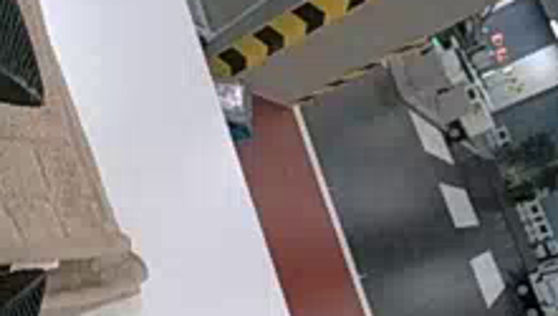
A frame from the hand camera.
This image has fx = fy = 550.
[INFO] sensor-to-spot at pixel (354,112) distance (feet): 14.6
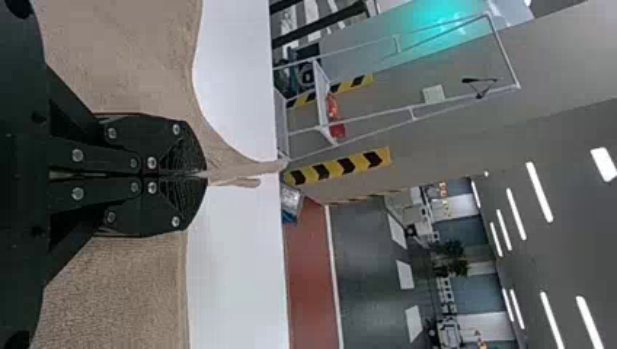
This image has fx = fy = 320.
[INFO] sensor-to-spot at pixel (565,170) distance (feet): 13.9
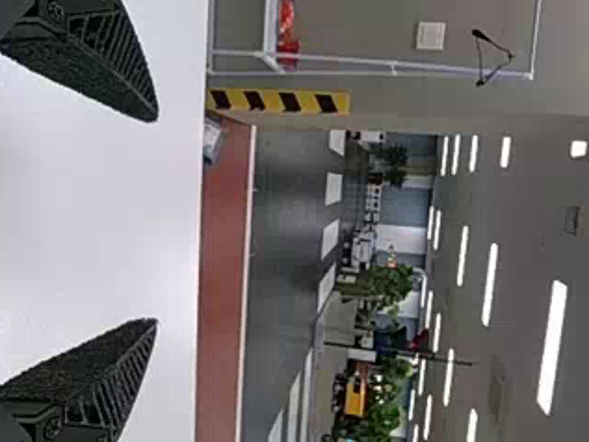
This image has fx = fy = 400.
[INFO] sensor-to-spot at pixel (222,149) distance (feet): 8.8
